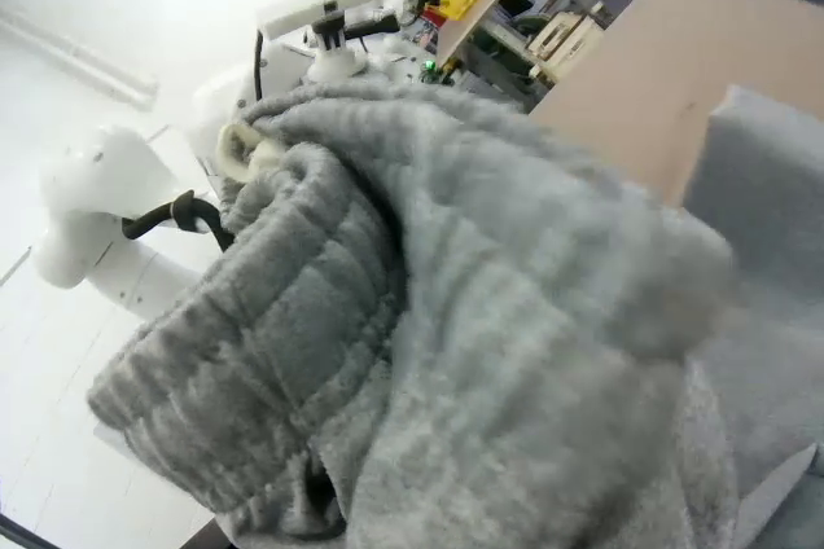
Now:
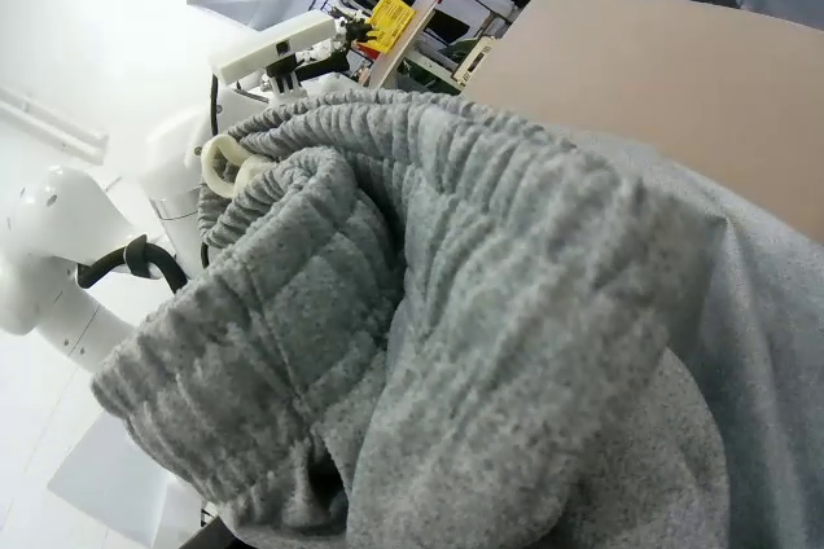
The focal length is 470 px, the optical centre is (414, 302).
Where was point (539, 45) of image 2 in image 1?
[673, 26]
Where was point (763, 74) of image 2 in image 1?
out of view
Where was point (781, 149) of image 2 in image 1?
out of view
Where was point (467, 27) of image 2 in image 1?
[531, 3]
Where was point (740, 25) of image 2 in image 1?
out of view
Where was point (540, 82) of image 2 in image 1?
[683, 61]
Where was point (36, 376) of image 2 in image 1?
[70, 319]
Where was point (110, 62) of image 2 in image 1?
[166, 11]
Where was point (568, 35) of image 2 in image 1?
[708, 21]
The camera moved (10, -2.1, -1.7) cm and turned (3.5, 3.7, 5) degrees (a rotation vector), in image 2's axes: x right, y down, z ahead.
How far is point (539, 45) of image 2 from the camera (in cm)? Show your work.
Same point in image 1: (673, 26)
Lens distortion: too large to triangulate
Estimated depth ≈ 47.6 cm
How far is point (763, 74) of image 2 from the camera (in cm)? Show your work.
Same point in image 1: out of view, so can't triangulate
Estimated depth ≈ 18.0 cm
